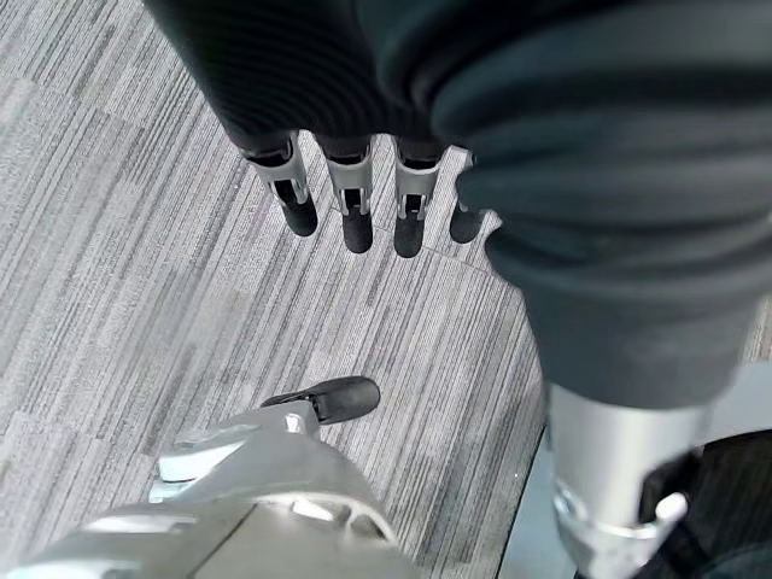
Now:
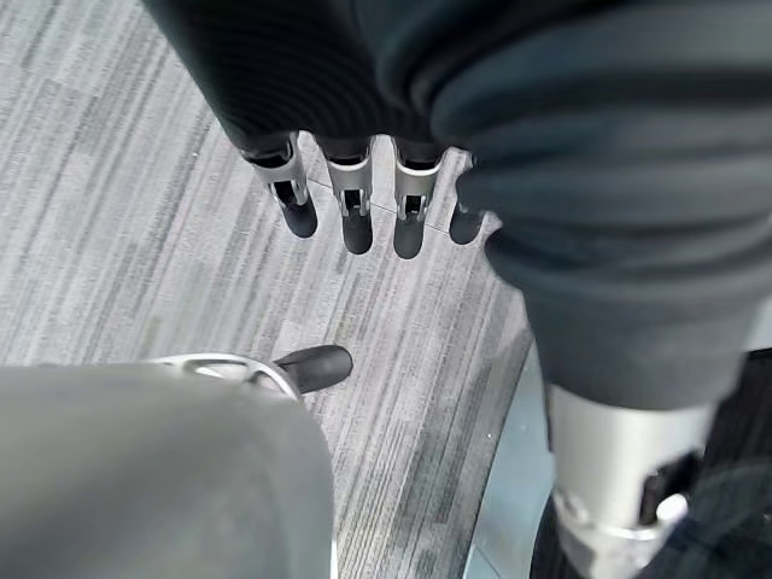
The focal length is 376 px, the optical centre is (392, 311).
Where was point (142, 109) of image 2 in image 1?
[188, 141]
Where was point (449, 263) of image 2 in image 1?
[478, 298]
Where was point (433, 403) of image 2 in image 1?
[459, 439]
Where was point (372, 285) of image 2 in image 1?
[401, 317]
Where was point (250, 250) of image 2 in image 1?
[284, 280]
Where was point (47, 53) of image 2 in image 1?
[98, 84]
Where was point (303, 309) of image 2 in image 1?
[333, 339]
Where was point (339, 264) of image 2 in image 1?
[370, 297]
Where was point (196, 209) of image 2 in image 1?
[234, 239]
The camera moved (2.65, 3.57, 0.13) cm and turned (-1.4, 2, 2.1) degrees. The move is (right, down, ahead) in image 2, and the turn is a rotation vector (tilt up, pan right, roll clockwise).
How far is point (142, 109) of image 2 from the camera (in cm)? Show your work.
Same point in image 1: (188, 141)
Lens distortion: small
With the camera's turn undone = (188, 141) rotated by (1.4, -2, -2.1) degrees = (162, 134)
Disparity in y = 134 - 109 = 25 px
Pixels from centre = 134 - 311 = -177 px
Depth = (focal length * move down - pixels from centre * move ahead) / disparity = (376 * 3.57 - (-177) * 0.13) / 25 = (1342.32 - (-23.01)) / 25 = 1365.33 / 25 = 54.6 cm
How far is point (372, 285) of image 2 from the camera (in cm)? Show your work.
Same point in image 1: (401, 317)
Lens distortion: small
With the camera's turn undone = (401, 317) rotated by (1.4, -2, -2.1) degrees = (388, 308)
Disparity in y = 308 - 285 = 23 px
Pixels from centre = 308 - 311 = -3 px
Depth = (focal length * move down - pixels from centre * move ahead) / disparity = (376 * 3.57 - (-3) * 0.13) / 23 = (1342.32 - (-0.39)) / 23 = 1342.71 / 23 = 58.4 cm
